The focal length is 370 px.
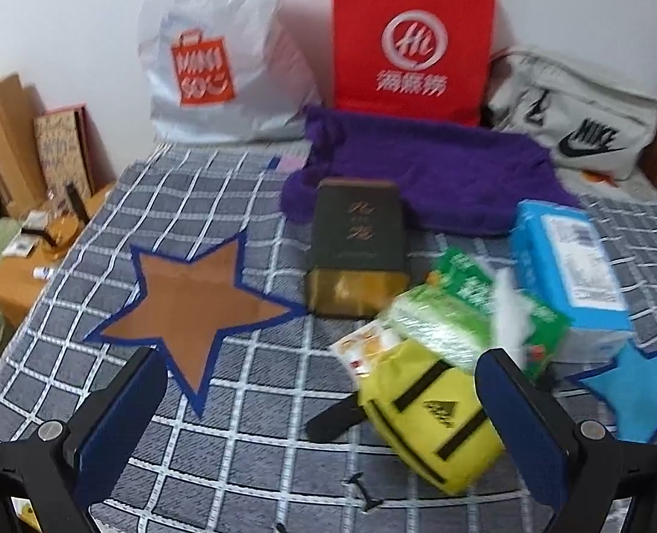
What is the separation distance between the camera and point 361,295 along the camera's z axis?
288 millimetres

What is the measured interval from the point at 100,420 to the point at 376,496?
203 millimetres

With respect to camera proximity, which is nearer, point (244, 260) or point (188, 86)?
point (244, 260)

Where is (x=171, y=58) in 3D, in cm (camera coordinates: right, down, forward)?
(-20.5, -27.0, 39.6)

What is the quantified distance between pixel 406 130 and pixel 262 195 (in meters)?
0.241

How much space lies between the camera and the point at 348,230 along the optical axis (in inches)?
11.72

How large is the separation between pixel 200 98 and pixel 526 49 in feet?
1.565

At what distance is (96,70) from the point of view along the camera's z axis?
574mm

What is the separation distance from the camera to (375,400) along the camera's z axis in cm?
23.2

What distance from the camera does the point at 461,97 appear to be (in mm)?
478

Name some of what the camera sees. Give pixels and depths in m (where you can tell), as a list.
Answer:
- red paper bag (412, 33): 0.418 m
- green tissue pack (473, 316): 0.230 m
- dark tea box (358, 249): 0.282 m
- grey Nike bag (575, 117): 0.444 m
- blue star (635, 388)
- white plastic bag (214, 39): 0.366 m

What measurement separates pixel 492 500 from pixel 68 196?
2.588ft

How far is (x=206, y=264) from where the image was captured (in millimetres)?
349

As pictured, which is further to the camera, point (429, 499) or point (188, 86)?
point (188, 86)

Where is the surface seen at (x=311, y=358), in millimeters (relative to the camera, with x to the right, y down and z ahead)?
(-14, 72, 286)

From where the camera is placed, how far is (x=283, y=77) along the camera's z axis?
0.438 meters

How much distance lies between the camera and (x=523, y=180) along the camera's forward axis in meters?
0.456

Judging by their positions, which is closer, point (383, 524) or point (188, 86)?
point (383, 524)
